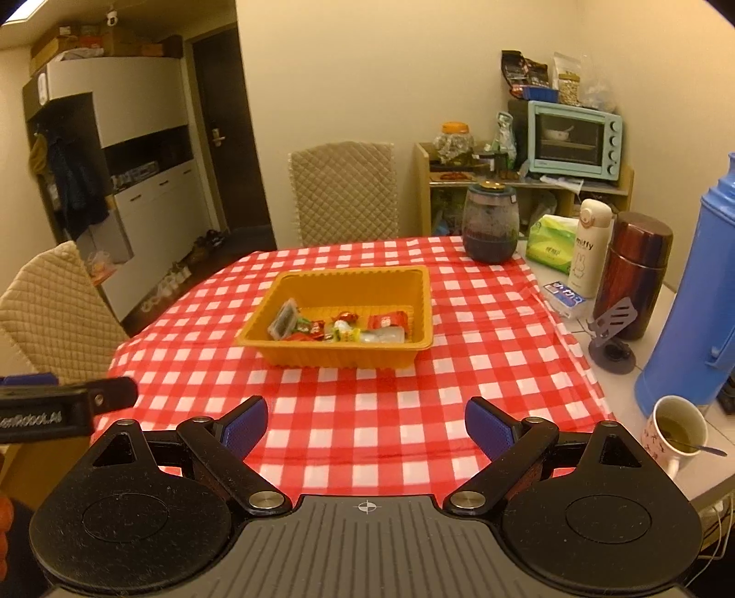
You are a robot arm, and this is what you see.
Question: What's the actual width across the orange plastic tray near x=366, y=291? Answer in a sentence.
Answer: The width of the orange plastic tray near x=366, y=291 is 0.276 m.

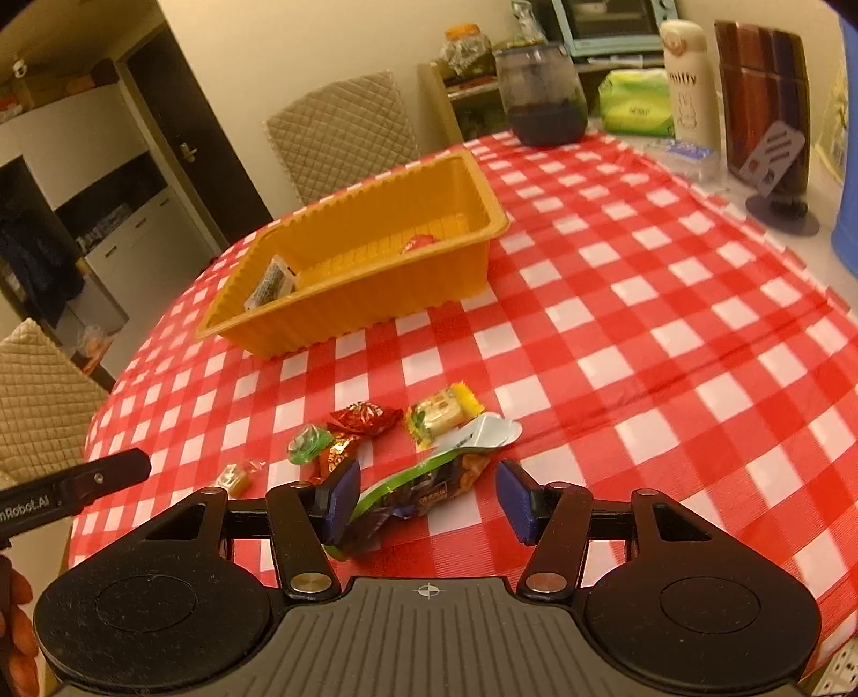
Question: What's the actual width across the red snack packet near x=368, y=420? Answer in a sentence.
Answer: The width of the red snack packet near x=368, y=420 is 0.023 m.

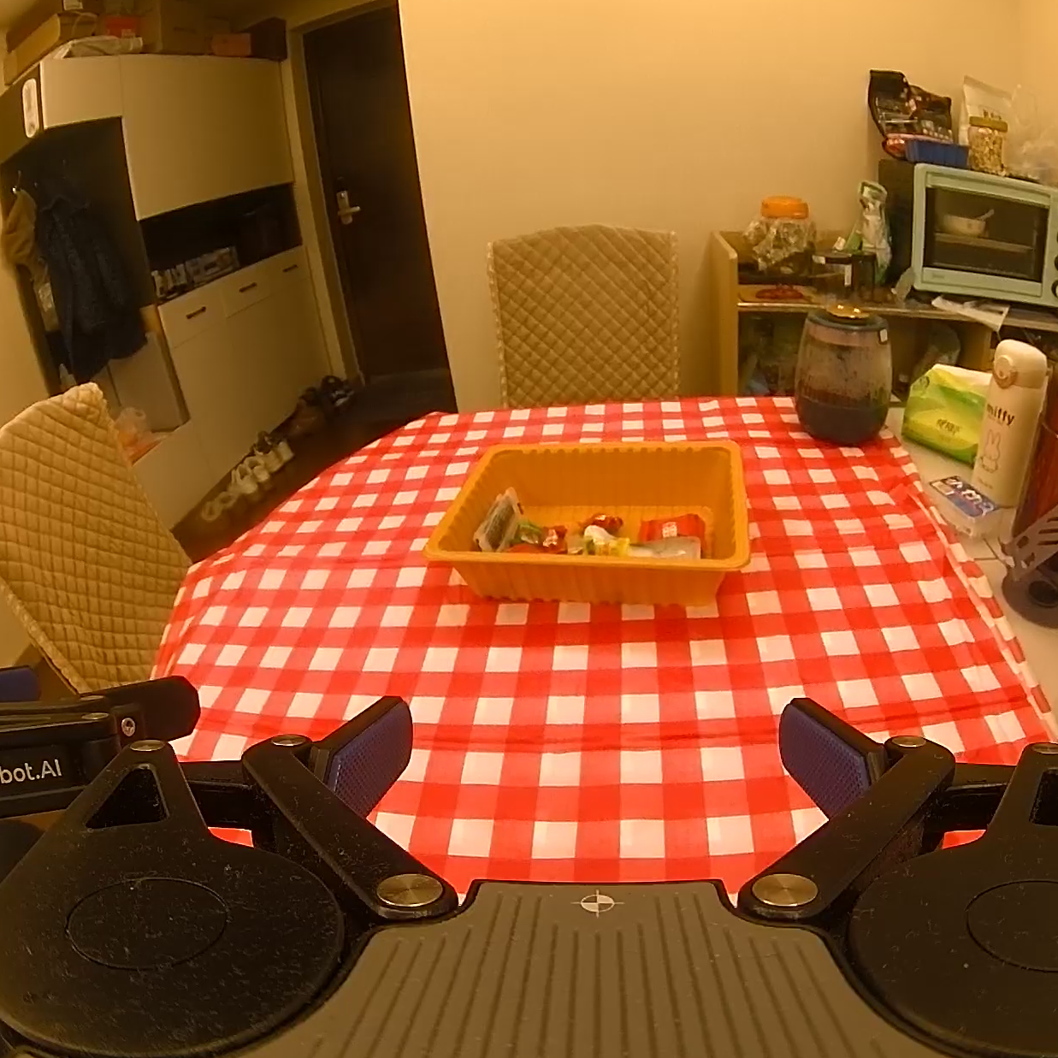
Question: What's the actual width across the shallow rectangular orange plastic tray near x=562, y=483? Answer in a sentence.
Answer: The width of the shallow rectangular orange plastic tray near x=562, y=483 is 0.275 m.

